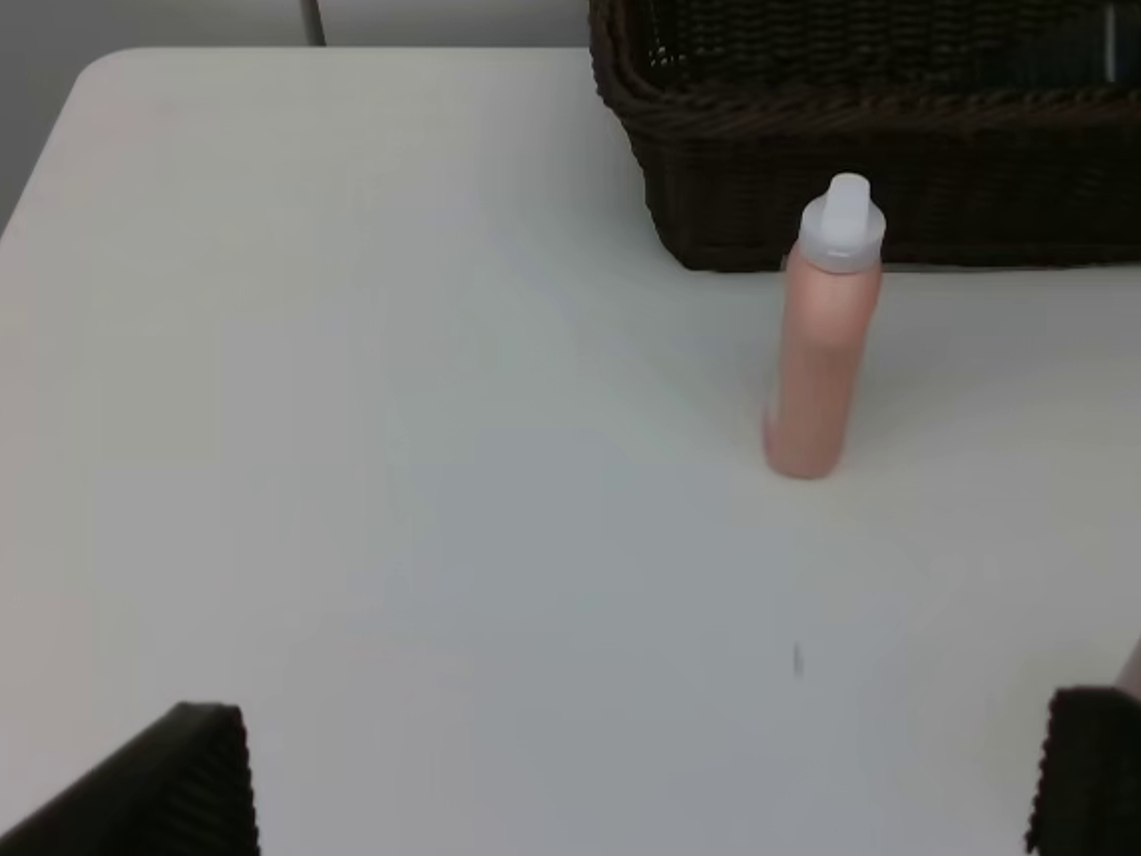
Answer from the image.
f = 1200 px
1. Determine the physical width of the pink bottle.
1.1 in
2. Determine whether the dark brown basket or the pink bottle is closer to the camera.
The pink bottle
